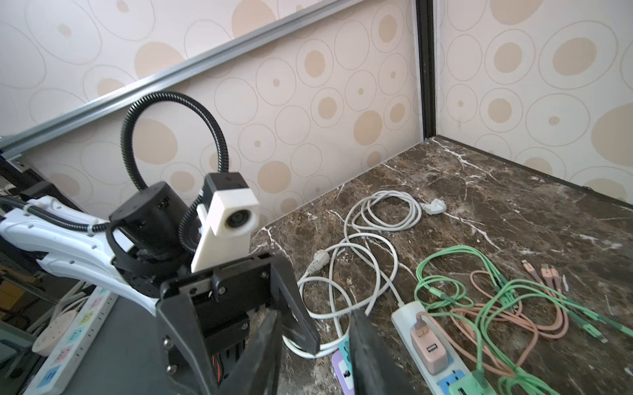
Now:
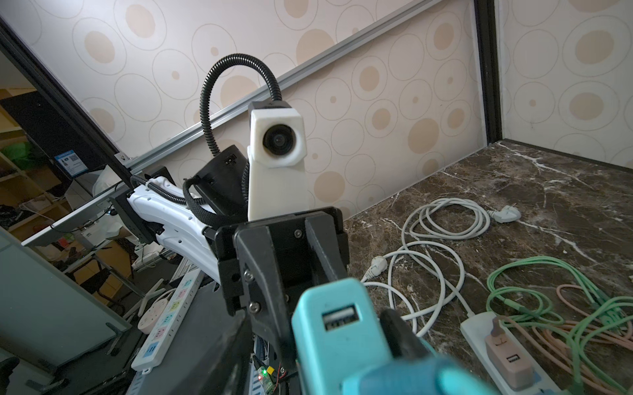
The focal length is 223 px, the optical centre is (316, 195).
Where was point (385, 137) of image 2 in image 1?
[331, 127]
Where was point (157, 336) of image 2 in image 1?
[58, 358]
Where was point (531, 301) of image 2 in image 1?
[450, 287]
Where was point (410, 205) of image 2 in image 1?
[354, 197]
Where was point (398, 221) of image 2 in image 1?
[342, 212]
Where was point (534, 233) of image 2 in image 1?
[456, 224]
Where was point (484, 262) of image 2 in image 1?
[415, 252]
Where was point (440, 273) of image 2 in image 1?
[376, 264]
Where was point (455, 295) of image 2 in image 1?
[388, 286]
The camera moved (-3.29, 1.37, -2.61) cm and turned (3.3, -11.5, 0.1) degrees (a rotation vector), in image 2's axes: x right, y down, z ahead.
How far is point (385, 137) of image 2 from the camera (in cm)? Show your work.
In image 1: (331, 127)
Lens distortion: small
Corrected for the turn = (331, 127) rotated by (-3.3, 11.5, -0.1) degrees = (376, 139)
Shift in x = 376 - 385 = -9 px, too small to triangulate
Depth ≈ 69.1 cm
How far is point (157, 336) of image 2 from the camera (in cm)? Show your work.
In image 1: (58, 358)
Lens distortion: small, but non-square pixels can throw off triangulation
Depth ≈ 63.0 cm
